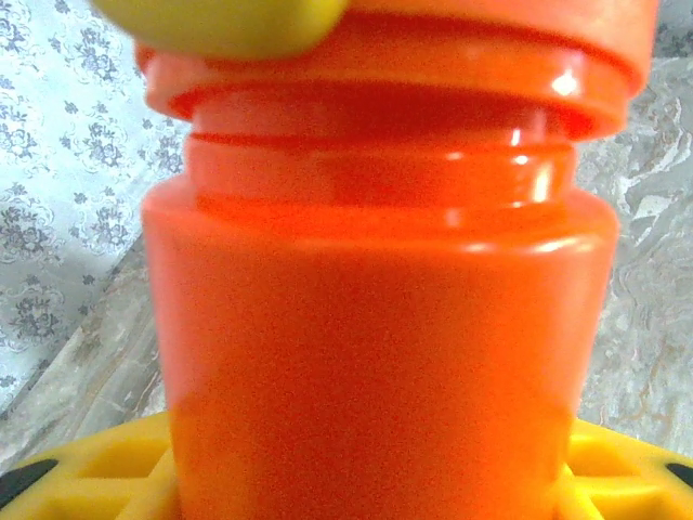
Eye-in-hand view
Operator: What's the camera depth reading for the spot at pixel (23,375)? Reply in plain English.
Robot: The estimated depth of the spot at pixel (23,375) from the camera is 0.407 m.
Operator: Which sits further from the lens, the spot at pixel (602,446) or the spot at pixel (126,353)? Reply in plain English.
Robot: Between the spot at pixel (126,353) and the spot at pixel (602,446), the object deeper in the scene is the spot at pixel (126,353).
Operator: If you measured straight from the spot at pixel (8,352) to the spot at pixel (134,93) with a ruler, what would you get? Reply in plain English.
Robot: The vector from the spot at pixel (8,352) to the spot at pixel (134,93) has a length of 0.291 m.
